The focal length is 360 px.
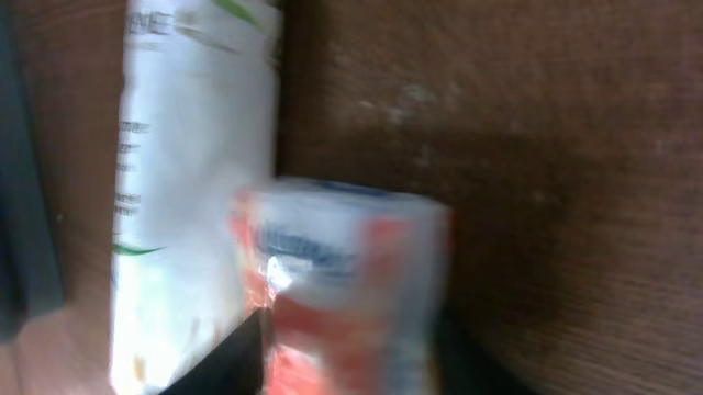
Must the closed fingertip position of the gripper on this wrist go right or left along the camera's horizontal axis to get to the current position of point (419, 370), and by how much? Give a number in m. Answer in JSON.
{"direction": "right", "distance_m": 0.017}

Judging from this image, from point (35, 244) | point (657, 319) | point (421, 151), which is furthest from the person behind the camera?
point (35, 244)

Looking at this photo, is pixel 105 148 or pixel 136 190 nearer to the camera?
pixel 136 190

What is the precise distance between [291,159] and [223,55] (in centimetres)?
3.9

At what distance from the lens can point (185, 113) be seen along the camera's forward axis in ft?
0.322

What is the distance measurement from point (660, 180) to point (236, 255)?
11.0 cm

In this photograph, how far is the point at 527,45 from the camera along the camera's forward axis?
2.97 inches

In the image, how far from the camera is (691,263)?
0.216ft

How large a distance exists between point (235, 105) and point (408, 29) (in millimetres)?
53

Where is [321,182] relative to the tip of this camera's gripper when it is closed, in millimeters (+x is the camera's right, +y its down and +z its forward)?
(-8, -39, 17)

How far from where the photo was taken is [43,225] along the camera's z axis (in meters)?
0.310

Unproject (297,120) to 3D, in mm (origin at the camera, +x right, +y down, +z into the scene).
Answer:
(-17, -25, 118)

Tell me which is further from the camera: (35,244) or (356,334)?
(35,244)

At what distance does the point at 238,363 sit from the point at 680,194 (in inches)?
3.49

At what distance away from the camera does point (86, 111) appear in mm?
225

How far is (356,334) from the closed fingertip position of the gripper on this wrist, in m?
0.018

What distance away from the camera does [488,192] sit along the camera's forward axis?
8.5 centimetres

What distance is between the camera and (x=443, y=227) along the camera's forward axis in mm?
93

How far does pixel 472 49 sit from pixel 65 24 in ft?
0.856

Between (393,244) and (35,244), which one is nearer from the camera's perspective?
(393,244)

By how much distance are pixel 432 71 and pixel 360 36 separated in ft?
0.080

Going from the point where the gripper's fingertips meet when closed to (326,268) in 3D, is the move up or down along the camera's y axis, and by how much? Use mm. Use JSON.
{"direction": "up", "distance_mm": 19}

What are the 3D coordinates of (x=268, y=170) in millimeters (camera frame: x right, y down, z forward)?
(-27, -9, 120)

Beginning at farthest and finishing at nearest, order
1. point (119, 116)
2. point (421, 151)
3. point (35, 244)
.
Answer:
point (35, 244), point (119, 116), point (421, 151)

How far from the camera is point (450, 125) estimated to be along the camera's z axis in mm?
88

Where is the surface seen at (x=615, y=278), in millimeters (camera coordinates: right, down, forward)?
(55, 17, 73)

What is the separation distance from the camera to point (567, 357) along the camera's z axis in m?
0.081
